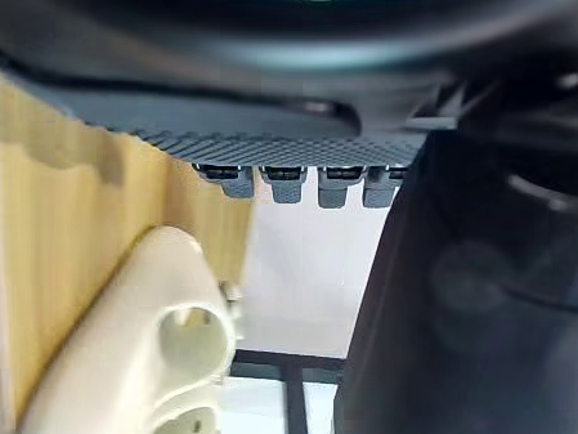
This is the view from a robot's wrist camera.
What's the depth to point (x=404, y=197) (millimetres)?
=> Around 56 mm
Work out how far point (x=442, y=321) is from the camera's viewpoint. [millimetres]
=> Around 48 mm
Work out how far point (x=355, y=393) is from point (x=103, y=397). [millimetres]
=> Around 121 mm
What's the z-distance of point (x=224, y=152) from the camera (millimetres)?
=> Around 82 mm
Which one is more distant from the lens: point (x=103, y=397) or point (x=112, y=99)?
=> Point (x=103, y=397)
What's the camera depth reading for point (x=355, y=393) (millimetres)?
=> Around 63 mm
Estimate the distance that separates point (x=379, y=264) and point (x=224, y=152). [millimetres]
=> Around 40 mm
